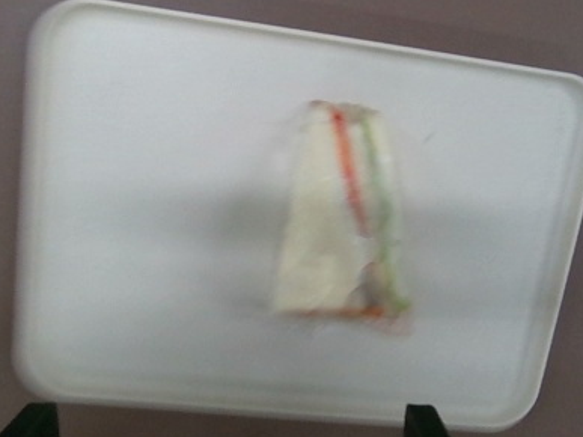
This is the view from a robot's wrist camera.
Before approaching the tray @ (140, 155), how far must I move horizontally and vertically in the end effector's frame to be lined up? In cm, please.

Left 7.7 cm and up 5.9 cm.

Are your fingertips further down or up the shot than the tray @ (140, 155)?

Down.

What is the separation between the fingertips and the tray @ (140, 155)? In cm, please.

25.0 cm.

